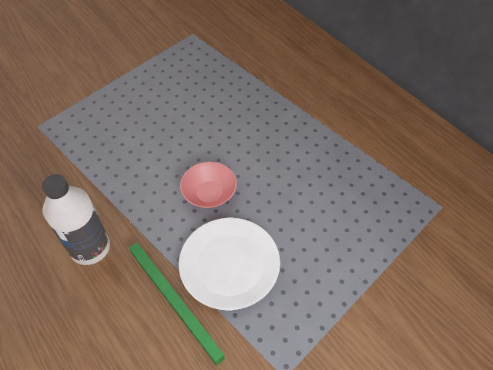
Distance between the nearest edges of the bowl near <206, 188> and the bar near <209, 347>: 10.2 cm
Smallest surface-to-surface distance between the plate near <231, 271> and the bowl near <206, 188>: 2.0 cm
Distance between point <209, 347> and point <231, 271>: 12.0 cm
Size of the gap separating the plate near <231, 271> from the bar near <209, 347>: 1.5 cm
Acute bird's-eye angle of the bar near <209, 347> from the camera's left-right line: 51 deg
